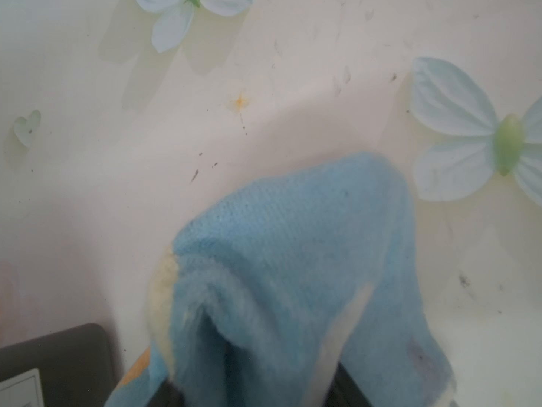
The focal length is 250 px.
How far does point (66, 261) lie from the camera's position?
19.3 cm

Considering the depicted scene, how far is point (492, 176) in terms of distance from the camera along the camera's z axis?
14.7 cm

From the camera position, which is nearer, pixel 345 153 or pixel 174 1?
pixel 345 153

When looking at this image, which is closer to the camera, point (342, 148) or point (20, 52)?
point (342, 148)

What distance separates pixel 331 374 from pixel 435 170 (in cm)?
12.9

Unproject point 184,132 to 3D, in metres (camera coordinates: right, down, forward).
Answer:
(-0.068, -0.051, 0.193)

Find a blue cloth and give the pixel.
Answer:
[292,254]

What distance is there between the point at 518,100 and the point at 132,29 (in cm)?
28.5

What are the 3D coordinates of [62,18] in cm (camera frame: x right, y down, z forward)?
(-20.5, -16.9, 24.1)

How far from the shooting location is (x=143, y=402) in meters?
0.081

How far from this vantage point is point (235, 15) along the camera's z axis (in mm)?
201

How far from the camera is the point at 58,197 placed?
0.676 ft

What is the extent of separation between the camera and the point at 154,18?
8.56 inches

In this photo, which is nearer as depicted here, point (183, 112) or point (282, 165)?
point (282, 165)

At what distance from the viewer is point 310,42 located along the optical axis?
0.185 meters

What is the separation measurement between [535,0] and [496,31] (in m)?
0.024

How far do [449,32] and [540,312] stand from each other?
6.10 inches

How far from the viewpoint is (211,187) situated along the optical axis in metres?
0.181
